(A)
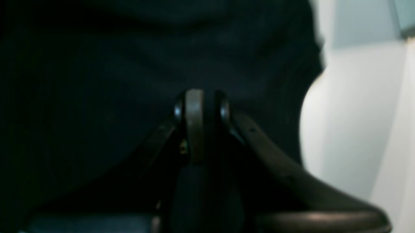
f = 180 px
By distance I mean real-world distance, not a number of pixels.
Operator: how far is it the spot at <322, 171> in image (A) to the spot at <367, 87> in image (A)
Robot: 12.1 centimetres
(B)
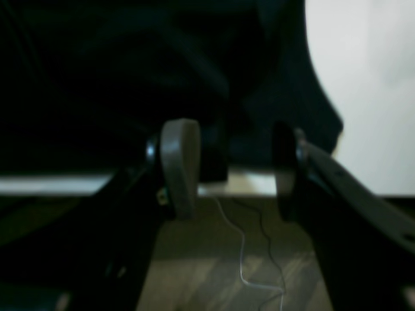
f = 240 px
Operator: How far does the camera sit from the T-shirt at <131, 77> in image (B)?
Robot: 14.4 centimetres
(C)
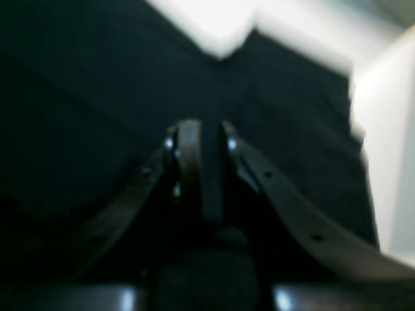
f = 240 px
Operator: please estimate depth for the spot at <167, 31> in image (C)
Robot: 29.4 centimetres
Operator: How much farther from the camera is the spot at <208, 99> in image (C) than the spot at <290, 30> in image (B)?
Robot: 12.6 centimetres
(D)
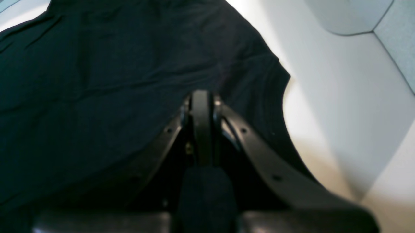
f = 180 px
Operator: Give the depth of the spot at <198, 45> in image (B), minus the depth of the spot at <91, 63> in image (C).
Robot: -9.3 centimetres
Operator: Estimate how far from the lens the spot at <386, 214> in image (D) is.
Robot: 14.9 centimetres
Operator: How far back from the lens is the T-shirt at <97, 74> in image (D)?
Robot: 22.7 centimetres
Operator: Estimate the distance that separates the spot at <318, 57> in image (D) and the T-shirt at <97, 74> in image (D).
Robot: 28.1 centimetres
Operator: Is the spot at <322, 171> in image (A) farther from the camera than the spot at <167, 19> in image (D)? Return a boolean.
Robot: False
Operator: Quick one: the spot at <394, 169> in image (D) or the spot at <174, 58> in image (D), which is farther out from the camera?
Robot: The spot at <174, 58> in image (D)
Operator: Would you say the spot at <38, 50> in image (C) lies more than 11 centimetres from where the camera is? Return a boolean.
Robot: True
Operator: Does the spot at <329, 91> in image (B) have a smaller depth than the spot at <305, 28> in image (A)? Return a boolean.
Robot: True
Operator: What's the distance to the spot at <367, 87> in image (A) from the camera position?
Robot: 20.6 centimetres
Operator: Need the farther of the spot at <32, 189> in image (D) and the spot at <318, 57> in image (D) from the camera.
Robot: The spot at <318, 57> in image (D)
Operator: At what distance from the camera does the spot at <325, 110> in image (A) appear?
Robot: 18.4 centimetres
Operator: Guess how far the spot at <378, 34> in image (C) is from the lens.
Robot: 50.0 centimetres
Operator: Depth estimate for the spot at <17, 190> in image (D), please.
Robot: 16.9 centimetres
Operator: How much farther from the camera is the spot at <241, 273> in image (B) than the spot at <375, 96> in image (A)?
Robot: 83.7 centimetres
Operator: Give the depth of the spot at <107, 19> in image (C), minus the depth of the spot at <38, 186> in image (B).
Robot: 12.2 centimetres
